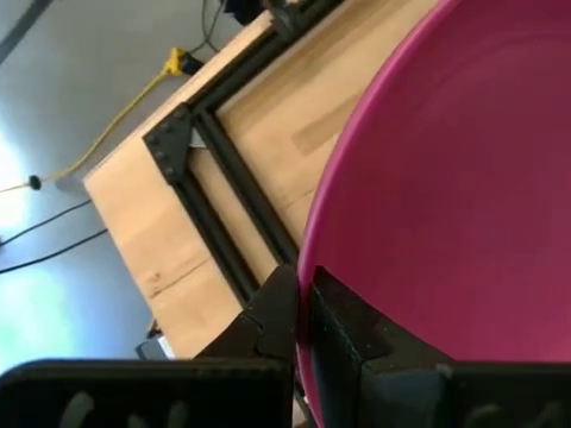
Prompt: In terms of depth, which comes first from the camera: the spot at column 175, row 85 or the spot at column 543, row 94?
[A] the spot at column 543, row 94
[B] the spot at column 175, row 85
Response: [A]

Prompt: Please compare the spot at column 234, row 127 and the spot at column 151, row 42 and say which is nearer to the camera.
[A] the spot at column 234, row 127
[B] the spot at column 151, row 42
Response: [A]

Prompt: Estimate how far from the lens the spot at column 143, row 30 is.
[A] 3.05 m
[B] 1.42 m
[C] 6.56 m
[D] 14.10 m
Response: [B]

Prompt: Let me know the depth of the spot at column 67, row 244.
[A] 10.88 m
[B] 2.99 m
[C] 1.57 m
[D] 5.70 m
Response: [C]

Prompt: Camera distance of the spot at column 102, row 44?
[A] 6.59 m
[B] 1.49 m
[C] 3.13 m
Response: [B]

